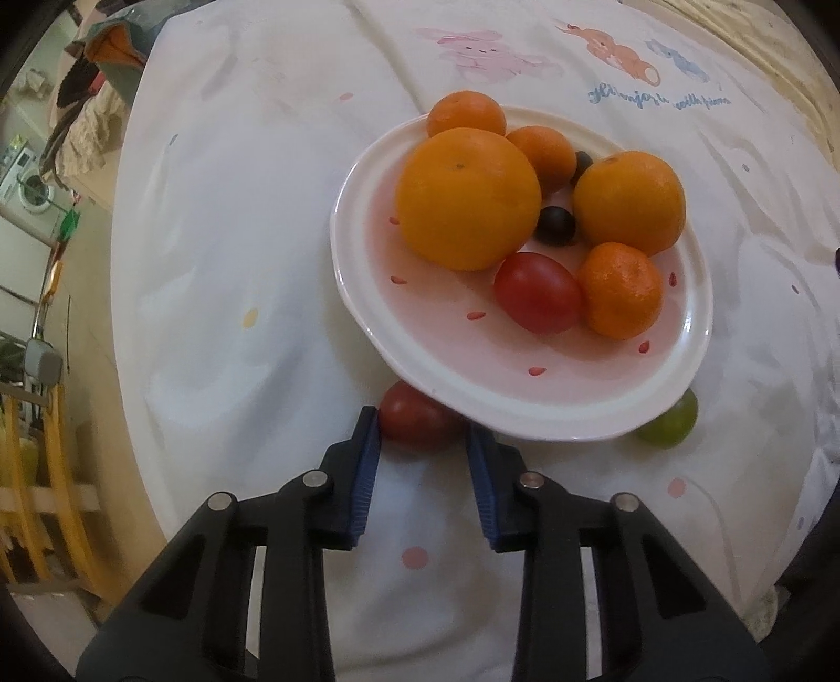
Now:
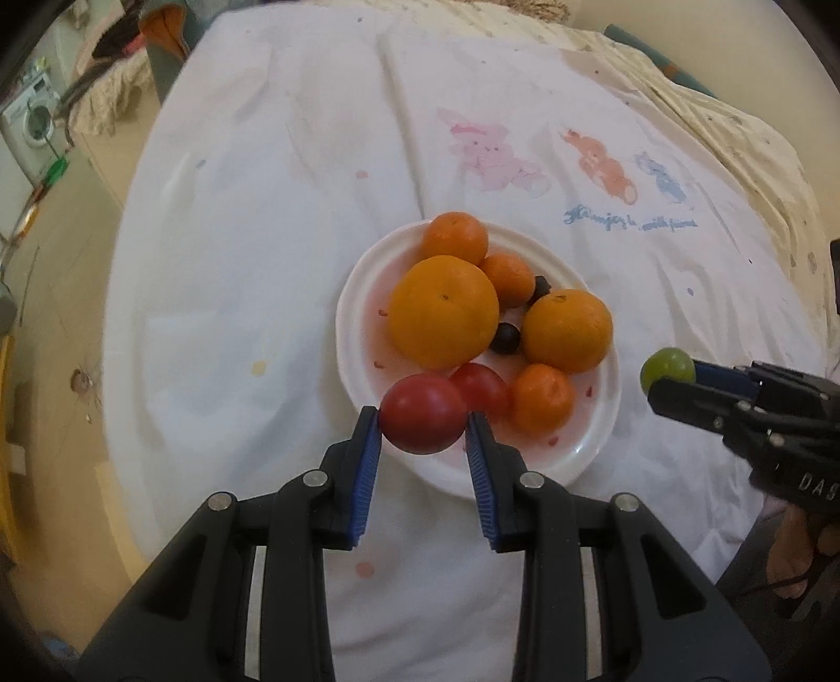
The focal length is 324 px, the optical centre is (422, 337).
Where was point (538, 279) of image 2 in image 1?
[579, 155]
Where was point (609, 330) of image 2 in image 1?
[681, 193]
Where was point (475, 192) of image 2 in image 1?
[480, 87]
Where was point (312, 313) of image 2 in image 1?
[307, 241]
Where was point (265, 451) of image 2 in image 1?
[268, 419]
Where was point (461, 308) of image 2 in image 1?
[483, 177]
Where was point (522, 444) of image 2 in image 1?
[603, 355]
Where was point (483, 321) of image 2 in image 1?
[518, 190]
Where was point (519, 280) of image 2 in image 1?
[555, 150]
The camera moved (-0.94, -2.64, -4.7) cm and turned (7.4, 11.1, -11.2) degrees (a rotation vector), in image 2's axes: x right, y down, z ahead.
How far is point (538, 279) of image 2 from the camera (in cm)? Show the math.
Same point in image 1: (579, 155)
Lens distortion: too large to triangulate
Depth ≈ 22.8 cm
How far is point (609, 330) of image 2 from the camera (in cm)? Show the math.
Same point in image 1: (681, 193)
Lens distortion: too large to triangulate
Depth ≈ 18.4 cm
